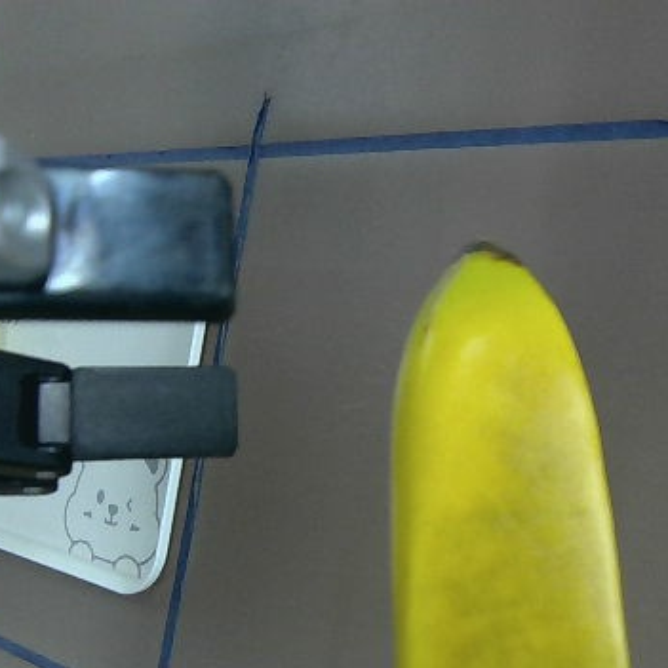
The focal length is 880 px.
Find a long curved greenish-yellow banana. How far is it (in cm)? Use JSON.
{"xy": [512, 651], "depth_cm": 12.1}
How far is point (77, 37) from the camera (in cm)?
73.8
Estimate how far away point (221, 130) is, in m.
0.63
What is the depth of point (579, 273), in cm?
46.5
